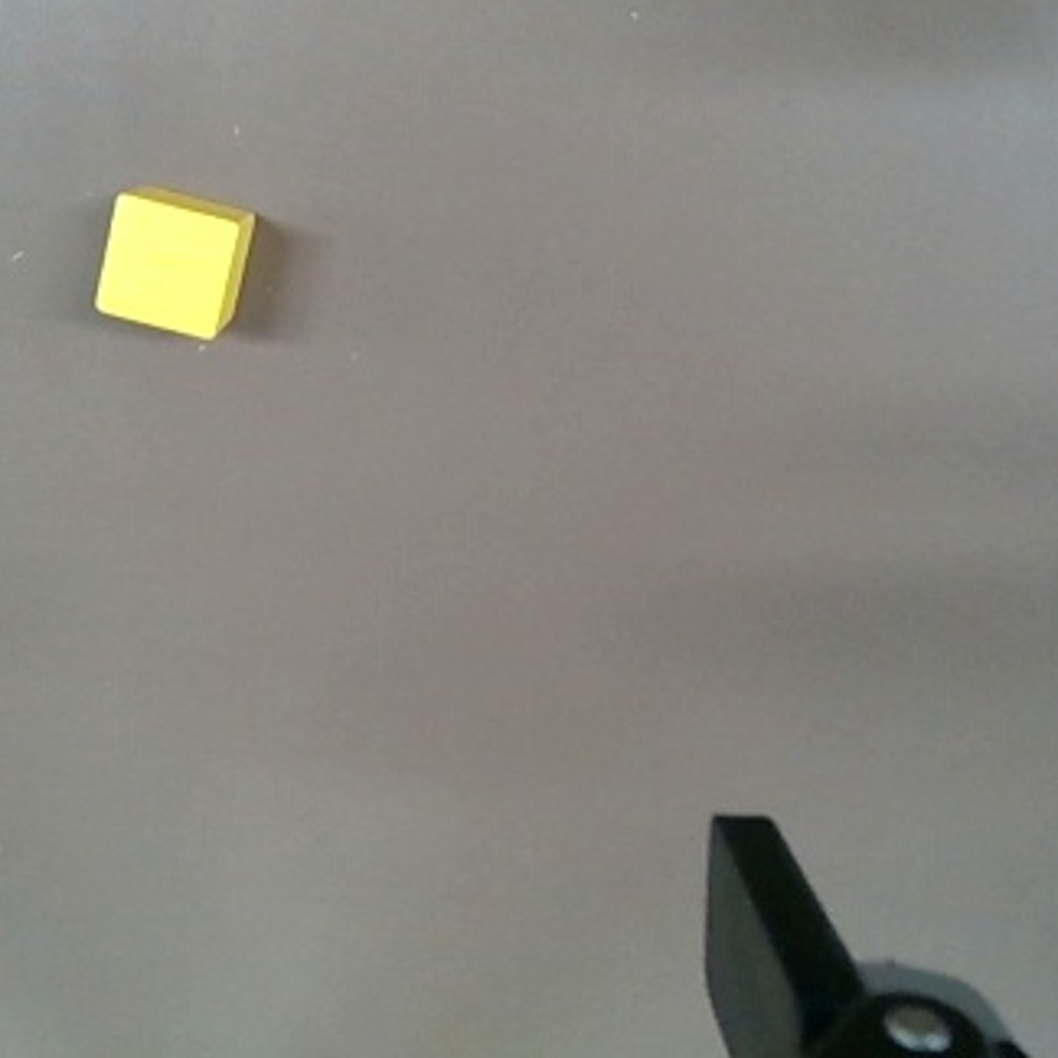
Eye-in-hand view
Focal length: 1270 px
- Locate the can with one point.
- Can not visible.
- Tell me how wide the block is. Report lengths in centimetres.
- 5.6 cm.
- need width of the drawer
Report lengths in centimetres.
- Not in the image.
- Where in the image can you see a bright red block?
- Not in view.
